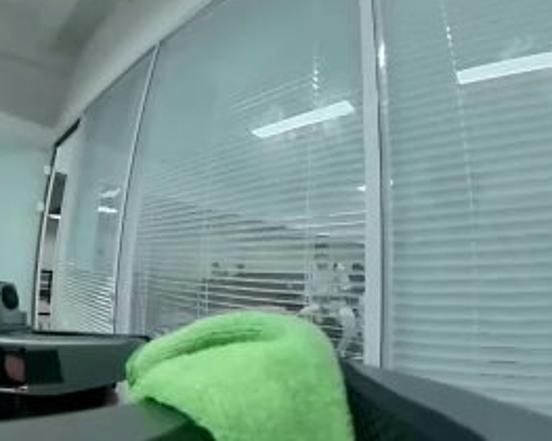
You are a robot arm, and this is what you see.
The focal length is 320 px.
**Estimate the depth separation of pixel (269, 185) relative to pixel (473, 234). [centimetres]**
About 31.9 centimeters.

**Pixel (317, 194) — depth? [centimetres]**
About 67.9 centimeters.

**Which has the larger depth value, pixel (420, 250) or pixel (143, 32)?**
Pixel (143, 32).

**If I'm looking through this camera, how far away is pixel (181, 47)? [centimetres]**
About 124.6 centimeters.

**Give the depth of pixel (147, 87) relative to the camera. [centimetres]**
About 135.1 centimeters.

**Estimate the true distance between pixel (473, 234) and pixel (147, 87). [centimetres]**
About 142.0 centimeters.

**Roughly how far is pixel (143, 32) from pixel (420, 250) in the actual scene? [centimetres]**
About 183.8 centimeters.

